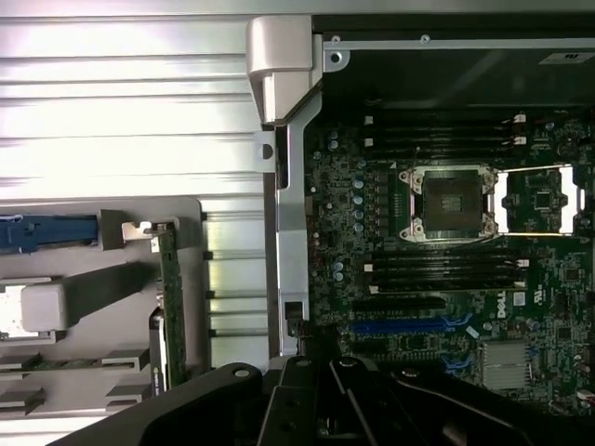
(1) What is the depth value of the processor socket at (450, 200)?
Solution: 13.9 inches.
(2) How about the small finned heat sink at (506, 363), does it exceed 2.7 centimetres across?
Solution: Yes.
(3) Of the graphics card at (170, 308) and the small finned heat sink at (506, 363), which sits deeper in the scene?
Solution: The small finned heat sink.
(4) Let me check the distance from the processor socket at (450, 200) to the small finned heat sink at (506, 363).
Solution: 6.6 inches.
